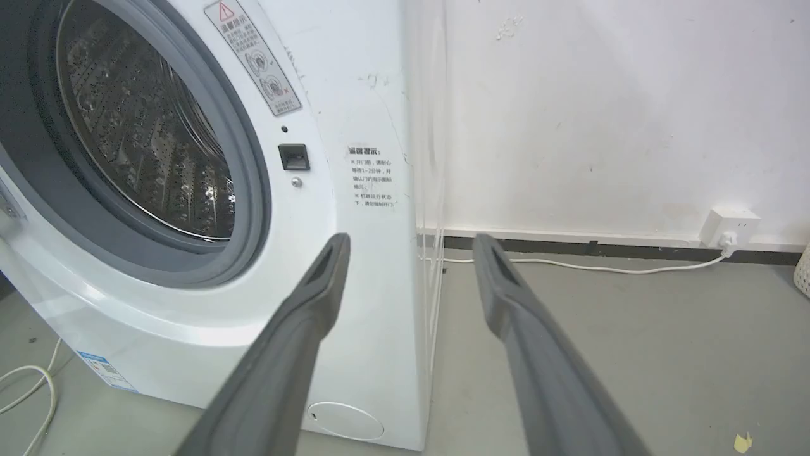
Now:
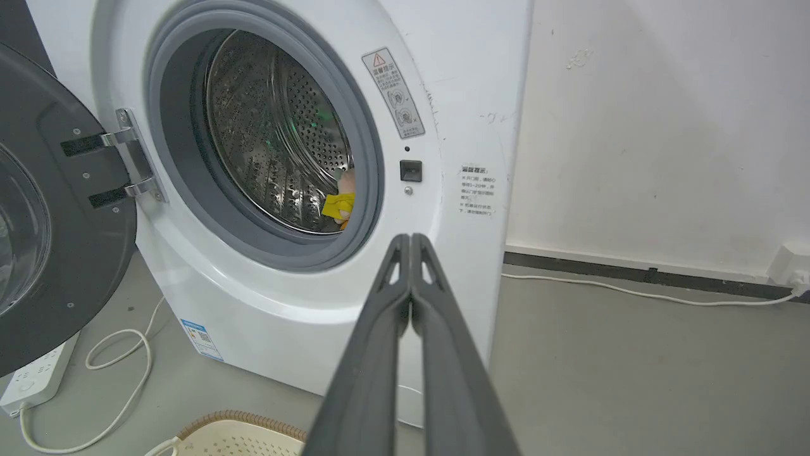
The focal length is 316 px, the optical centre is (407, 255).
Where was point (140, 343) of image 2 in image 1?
[42, 381]
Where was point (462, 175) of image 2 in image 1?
[351, 159]
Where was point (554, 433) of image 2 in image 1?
[505, 424]
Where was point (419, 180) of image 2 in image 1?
[306, 168]
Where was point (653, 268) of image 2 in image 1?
[593, 241]
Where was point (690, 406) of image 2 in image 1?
[636, 378]
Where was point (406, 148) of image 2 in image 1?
[283, 128]
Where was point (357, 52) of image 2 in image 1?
[196, 4]
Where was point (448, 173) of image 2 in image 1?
[333, 158]
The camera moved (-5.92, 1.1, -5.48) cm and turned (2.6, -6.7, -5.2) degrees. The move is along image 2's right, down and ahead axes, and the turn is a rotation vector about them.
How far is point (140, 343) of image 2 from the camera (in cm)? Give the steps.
Match in image 1: (42, 381)
Lens distortion: too large to triangulate
Depth by eye ~ 77.1 cm
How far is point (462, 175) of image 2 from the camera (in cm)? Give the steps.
Match in image 1: (351, 159)
Lens distortion: small
Without the rotation = (351, 159) rotated by (-2.6, 6.7, 5.2) degrees = (397, 173)
Parallax in x = 397 - 462 = -65 px
Pixels from centre = 397 - 407 = -10 px
Depth = (focal length * move right - pixels from centre * move ahead) / parallax = (316 * (-5.92) - (-10) * (-5.48)) / (-65) = (-1870.72 - 54.8) / (-65) = -1925.52 / (-65) = 29.6 cm
